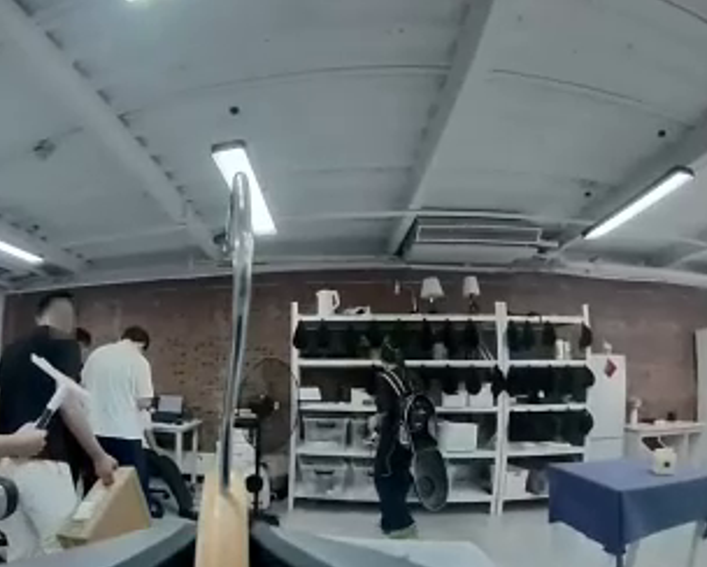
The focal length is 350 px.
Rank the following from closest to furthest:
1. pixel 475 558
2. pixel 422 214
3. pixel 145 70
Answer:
1. pixel 475 558
2. pixel 145 70
3. pixel 422 214

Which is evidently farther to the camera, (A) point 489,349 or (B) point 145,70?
(A) point 489,349

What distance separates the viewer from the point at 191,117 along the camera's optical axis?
6.677 ft

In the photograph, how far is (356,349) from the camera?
3.333 m

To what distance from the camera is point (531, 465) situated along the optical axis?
328.8cm

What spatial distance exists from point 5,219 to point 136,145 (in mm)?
2070

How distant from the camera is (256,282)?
4.017m

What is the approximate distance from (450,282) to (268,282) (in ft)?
6.785

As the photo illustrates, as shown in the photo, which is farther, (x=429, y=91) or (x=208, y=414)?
(x=208, y=414)

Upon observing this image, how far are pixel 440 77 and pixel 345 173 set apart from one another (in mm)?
1117

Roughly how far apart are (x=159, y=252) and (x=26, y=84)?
2828 millimetres

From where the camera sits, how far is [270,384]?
350.4 centimetres

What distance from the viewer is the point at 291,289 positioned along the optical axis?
402.6 centimetres

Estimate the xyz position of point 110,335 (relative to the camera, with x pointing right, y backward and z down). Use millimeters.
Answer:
(-3009, -3644, 575)

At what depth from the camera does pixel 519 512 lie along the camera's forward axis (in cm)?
300.6

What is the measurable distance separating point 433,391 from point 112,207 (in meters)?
3.507

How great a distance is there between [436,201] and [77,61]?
117.54 inches

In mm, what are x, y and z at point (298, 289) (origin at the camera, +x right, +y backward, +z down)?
(-614, -4036, 58)

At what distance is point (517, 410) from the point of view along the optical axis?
129.19 inches

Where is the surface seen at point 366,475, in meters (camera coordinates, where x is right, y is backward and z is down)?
(0.195, -2.947, 1.708)

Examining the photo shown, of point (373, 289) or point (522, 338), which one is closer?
point (522, 338)

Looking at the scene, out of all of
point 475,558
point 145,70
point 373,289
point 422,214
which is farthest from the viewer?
point 373,289

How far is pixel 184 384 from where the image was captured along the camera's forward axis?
11.875 ft
